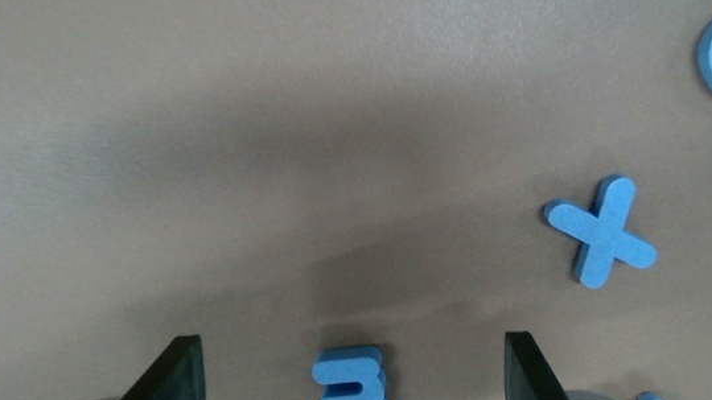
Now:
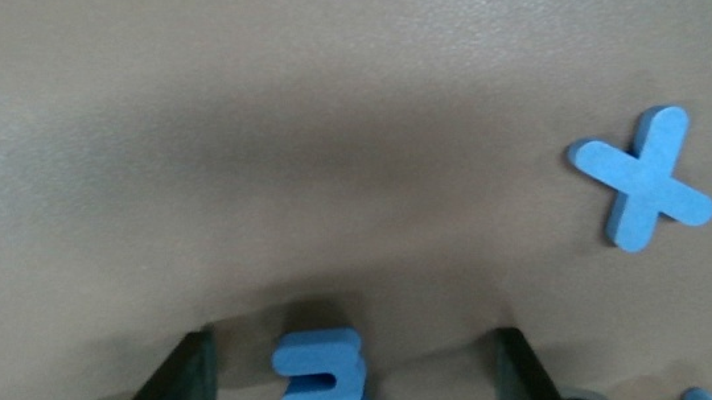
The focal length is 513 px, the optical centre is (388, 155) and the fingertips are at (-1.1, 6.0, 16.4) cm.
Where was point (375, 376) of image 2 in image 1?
[394, 383]
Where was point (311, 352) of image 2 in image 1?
[342, 365]
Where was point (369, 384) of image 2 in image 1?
[388, 390]
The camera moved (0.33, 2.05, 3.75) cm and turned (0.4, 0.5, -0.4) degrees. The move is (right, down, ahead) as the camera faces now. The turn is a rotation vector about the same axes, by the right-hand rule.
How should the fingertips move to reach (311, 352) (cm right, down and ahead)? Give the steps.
In image 1: (342, 365)
Lens distortion: small
With the camera's turn undone = (342, 365) rotated by (-0.4, -0.5, 0.4) degrees = (336, 369)
Disparity in x = 336 − 311 = 25 px
Pixels from centre = 336 − 388 = -52 px
Depth = (focal length × move right − pixels from centre × move ahead) / disparity = (513 × 0.33 − (-52) × 3.75) / 25 = (169.29 − (-195)) / 25 = 364.29 / 25 = 14.6 cm
Right of the camera = (x − centre x) × depth / focal length = (311 − 388) × 14.6 / 513 = -2.2 cm
Down from the camera = (y − centre y) × depth / focal length = (352 − 155) × 14.6 / 513 = 5.6 cm
Offset = (right, down, depth) − fingertips = (-2.2, 5.6, 14.6) − (-1.1, 6.0, 16.4) = (-1.1, -0.4, -1.8) cm
If I closed now, would that point be between the fingertips? yes
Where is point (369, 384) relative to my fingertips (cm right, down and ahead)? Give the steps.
In image 1: (388, 390)
Lens distortion: small
With the camera's turn undone = (388, 390) rotated by (-0.4, -0.5, 0.4) degrees = (382, 394)
Disparity in x = 382 − 369 = 13 px
Pixels from centre = 382 − 388 = -6 px
Depth = (focal length × move right − pixels from centre × move ahead) / disparity = (513 × 0.33 − (-6) × 3.75) / 13 = (169.29 − (-22.5)) / 13 = 191.79 / 13 = 14.8 cm
Right of the camera = (x − centre x) × depth / focal length = (369 − 388) × 14.8 / 513 = -0.5 cm
Down from the camera = (y − centre y) × depth / focal length = (384 − 155) × 14.8 / 513 = 6.6 cm
Offset = (right, down, depth) − fingertips = (-0.5, 6.6, 14.8) − (-1.1, 6.0, 16.4) = (0.6, 0.6, -1.6) cm
If I closed now, would that point be between the fingertips? yes
